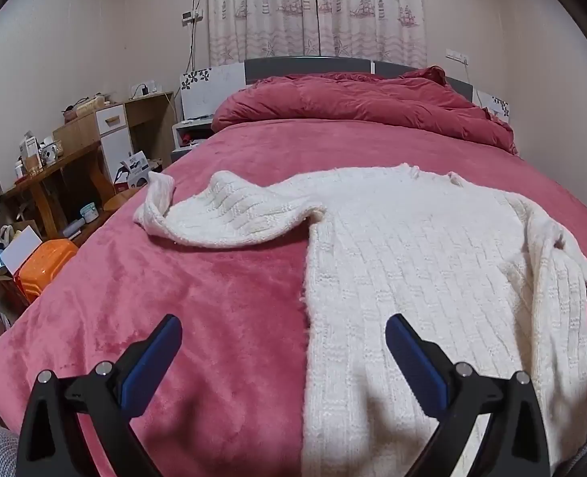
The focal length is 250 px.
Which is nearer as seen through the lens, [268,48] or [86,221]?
[86,221]

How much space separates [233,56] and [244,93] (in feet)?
2.71

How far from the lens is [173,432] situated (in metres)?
0.11

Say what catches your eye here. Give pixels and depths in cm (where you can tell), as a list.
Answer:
- orange box [41,263]
- cluttered wooden desk [62,156]
- cream knitted garment [422,253]: 23.0 cm
- pink bed blanket [202,291]: 21.1 cm
- crumpled red quilt [363,99]: 98.5 cm

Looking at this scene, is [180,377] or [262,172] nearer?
[180,377]

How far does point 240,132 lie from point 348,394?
33.17 inches

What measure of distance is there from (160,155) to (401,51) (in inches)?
86.14

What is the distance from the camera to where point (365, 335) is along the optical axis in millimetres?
163

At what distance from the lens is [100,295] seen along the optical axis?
0.20 metres

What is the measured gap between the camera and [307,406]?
0.12 metres

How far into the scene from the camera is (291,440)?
11.2 centimetres

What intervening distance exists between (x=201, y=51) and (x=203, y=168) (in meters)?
1.72

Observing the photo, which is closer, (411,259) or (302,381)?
(302,381)

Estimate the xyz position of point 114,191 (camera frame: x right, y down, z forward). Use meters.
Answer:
(-0.977, -0.273, 1.080)

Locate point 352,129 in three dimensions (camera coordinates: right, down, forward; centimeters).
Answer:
(20.8, -38.0, 78.9)

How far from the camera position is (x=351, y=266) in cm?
22.0

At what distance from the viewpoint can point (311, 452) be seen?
98 millimetres

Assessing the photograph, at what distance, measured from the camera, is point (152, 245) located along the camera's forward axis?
0.890 feet
